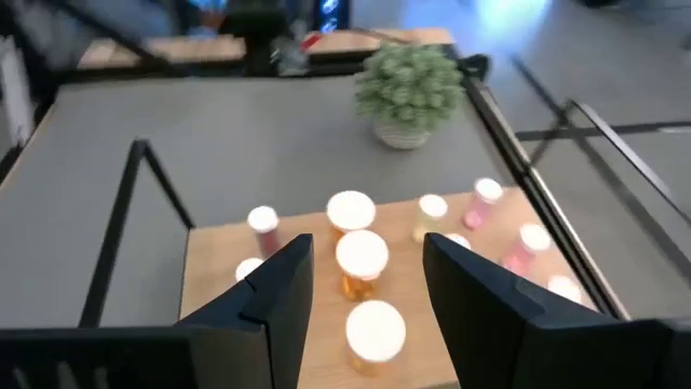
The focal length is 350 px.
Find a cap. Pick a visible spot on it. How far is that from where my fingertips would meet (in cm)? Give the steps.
Where the fingertips would meet: at (378, 255), depth ≈ 10.9 cm
Cap: at (375, 324), depth ≈ 26.7 cm
Forward = object depth - fingertip depth = 26.7 - 10.9 = 15.8 cm
Right of the fingertips ≈ 1.3 cm
Down from the fingertips ≈ 8.0 cm
Distance = sqrt(forward^2 + right^2 + down^2) = sqrt(15.8^2 + 1.3^2 + 8.0^2) = 17.8 cm
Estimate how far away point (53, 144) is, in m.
0.530
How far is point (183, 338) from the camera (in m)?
0.035
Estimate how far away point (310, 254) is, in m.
0.098
